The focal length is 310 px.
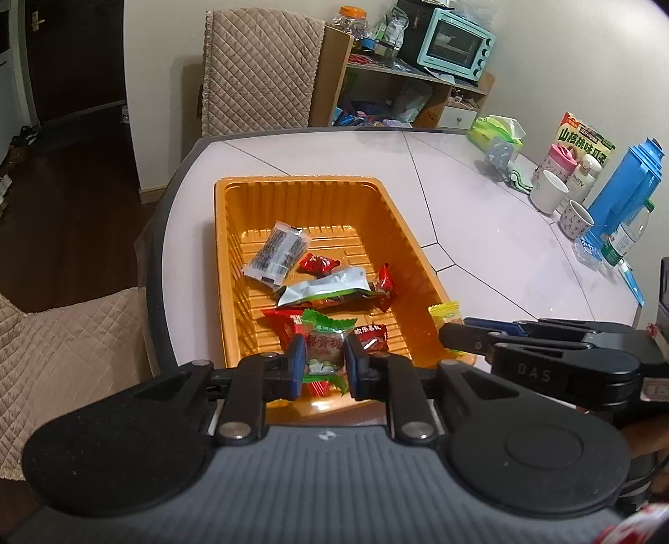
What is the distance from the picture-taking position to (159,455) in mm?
47

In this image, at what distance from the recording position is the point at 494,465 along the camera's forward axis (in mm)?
44

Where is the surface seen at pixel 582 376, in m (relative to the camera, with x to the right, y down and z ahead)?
(0.120, 0.052, 0.101)

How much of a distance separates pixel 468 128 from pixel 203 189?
59.45 inches

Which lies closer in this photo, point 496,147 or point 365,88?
point 496,147

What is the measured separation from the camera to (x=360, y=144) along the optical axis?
0.61m

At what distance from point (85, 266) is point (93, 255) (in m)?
0.07

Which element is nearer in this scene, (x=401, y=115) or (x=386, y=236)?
(x=386, y=236)

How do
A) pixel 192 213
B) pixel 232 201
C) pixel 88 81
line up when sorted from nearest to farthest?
pixel 232 201, pixel 192 213, pixel 88 81

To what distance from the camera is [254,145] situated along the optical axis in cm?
52.7

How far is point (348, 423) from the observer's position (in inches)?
10.45

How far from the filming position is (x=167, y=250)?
34.6 centimetres

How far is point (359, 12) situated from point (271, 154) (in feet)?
3.22

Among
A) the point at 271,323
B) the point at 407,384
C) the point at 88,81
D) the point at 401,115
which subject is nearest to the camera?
the point at 407,384

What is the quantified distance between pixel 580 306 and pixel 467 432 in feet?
1.98

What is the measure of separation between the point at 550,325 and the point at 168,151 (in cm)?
152.8

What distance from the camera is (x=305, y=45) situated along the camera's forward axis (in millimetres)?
939

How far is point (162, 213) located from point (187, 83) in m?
1.03

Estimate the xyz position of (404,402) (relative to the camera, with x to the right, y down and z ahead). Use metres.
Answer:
(0.020, 0.035, 0.072)

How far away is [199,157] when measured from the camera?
0.48 m

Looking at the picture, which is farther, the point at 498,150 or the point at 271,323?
the point at 498,150

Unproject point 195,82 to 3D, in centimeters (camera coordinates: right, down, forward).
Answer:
(-55.3, -76.8, 106.8)

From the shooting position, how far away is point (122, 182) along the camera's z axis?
142.3cm
